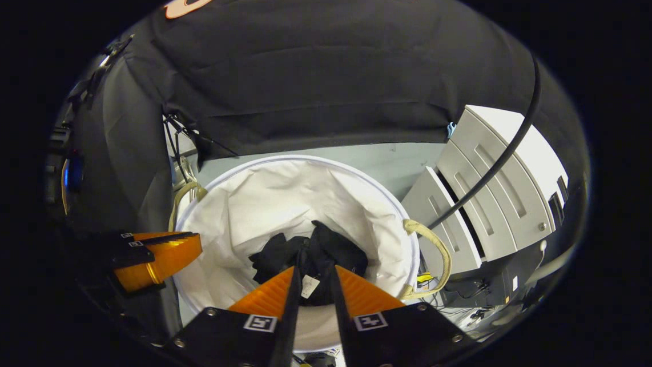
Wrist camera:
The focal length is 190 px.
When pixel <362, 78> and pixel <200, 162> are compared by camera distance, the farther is pixel <200, 162>.
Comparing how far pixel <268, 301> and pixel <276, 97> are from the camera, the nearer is pixel <268, 301>.
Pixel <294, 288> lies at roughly 10.2cm from the camera.
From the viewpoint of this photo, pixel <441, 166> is 49.6cm away.
